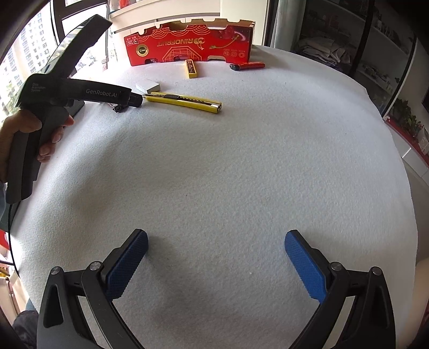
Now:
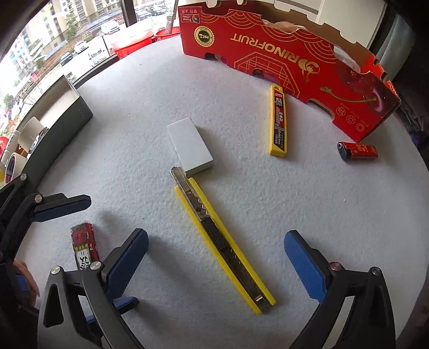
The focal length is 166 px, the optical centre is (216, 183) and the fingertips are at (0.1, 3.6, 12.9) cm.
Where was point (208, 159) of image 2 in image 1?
[156, 84]
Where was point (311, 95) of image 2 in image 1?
[207, 55]
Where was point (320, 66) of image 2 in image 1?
[204, 37]
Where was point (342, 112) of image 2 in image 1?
[227, 53]
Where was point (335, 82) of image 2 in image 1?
[214, 40]
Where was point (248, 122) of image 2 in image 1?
[175, 74]
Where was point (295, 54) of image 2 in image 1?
[190, 38]
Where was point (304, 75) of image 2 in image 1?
[199, 46]
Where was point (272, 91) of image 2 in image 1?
[186, 62]
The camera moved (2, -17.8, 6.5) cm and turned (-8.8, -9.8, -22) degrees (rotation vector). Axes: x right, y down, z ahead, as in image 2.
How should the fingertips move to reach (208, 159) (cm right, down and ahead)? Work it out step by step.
In image 1: (156, 84)
Lens distortion: too large to triangulate
Depth ≈ 12.1 cm
Right of the camera = (x - centre x) · depth / focal length = (208 - 216) · 12.1 / 166 = -0.6 cm
Down from the camera = (y - centre y) · depth / focal length = (159 - 183) · 12.1 / 166 = -1.7 cm
From the fingertips = (right, down, depth) - fingertips = (-0.6, -1.7, 12.1) - (0.1, 3.6, 12.9) = (-0.7, -5.3, -0.8) cm
Between the fingers? no
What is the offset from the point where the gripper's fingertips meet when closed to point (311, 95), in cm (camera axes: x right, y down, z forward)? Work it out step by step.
In image 1: (207, 55)
Lens distortion: too large to triangulate
Depth ≈ 14.8 cm
Right of the camera ≈ 10.9 cm
Down from the camera ≈ -10.1 cm
From the fingertips = (right, down, depth) - fingertips = (10.9, -10.1, 14.8) - (0.1, 3.6, 12.9) = (10.8, -13.7, 1.9) cm
Between the fingers? no
